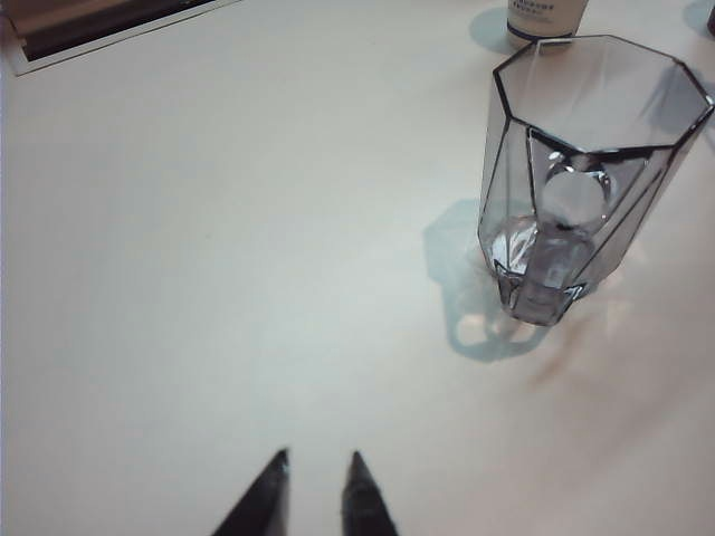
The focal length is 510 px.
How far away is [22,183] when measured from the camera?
1.095 feet

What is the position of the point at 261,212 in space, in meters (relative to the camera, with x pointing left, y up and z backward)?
(0.064, 0.034, -0.307)

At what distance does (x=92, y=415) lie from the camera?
0.768ft

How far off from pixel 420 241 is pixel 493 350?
0.249ft

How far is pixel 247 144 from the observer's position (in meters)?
0.347

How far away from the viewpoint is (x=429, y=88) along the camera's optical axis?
14.81 inches

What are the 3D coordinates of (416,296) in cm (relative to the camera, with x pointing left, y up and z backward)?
(-2.6, -1.4, -26.5)

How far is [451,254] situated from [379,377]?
0.084m

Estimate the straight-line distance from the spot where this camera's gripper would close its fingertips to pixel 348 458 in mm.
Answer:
129

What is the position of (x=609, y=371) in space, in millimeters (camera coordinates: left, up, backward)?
(-111, -47, -234)

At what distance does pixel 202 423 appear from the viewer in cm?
22.9

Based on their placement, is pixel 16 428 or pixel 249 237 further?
pixel 249 237

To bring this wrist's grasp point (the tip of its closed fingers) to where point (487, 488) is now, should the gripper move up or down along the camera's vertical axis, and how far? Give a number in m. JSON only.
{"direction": "down", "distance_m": 0.051}

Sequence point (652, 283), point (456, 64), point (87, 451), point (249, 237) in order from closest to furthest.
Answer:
point (87, 451)
point (652, 283)
point (249, 237)
point (456, 64)

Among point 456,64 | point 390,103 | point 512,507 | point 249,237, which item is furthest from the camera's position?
point 456,64

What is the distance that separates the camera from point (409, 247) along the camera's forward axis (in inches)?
11.24

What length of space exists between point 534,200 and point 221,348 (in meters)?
0.164

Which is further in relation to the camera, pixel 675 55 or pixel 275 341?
pixel 675 55

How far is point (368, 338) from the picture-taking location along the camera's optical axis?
0.251 meters

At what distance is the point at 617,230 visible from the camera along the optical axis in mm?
202

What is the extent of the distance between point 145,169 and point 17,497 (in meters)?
0.204

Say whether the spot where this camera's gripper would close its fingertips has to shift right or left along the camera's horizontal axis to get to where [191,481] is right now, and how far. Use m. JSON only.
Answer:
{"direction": "left", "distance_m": 0.064}

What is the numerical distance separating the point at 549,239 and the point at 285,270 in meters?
0.150

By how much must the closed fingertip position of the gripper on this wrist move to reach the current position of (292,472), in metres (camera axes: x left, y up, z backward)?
(0.022, -0.048, -0.120)

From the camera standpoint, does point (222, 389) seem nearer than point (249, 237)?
Yes

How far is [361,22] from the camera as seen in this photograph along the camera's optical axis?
439mm

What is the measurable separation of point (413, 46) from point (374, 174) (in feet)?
0.504
